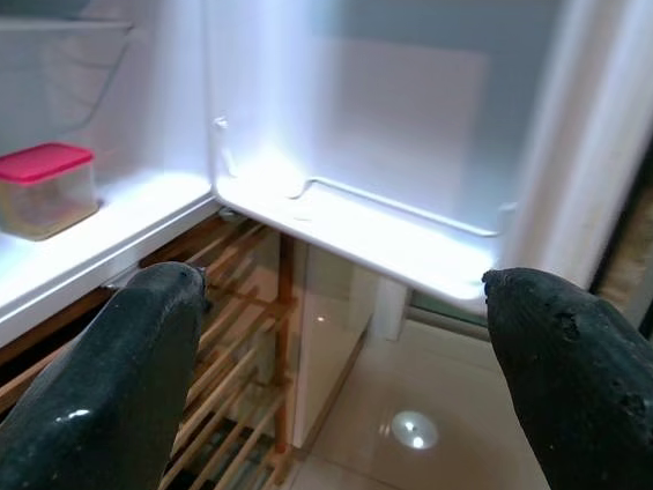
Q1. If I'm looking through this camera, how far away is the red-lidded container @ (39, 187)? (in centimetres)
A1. 40.2 cm.

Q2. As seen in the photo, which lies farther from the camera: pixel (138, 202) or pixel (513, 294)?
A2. Pixel (138, 202).

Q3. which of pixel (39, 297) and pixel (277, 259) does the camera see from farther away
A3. Pixel (277, 259).

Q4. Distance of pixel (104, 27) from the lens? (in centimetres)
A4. 49.7 cm.

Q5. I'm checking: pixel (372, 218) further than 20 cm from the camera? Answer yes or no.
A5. Yes.

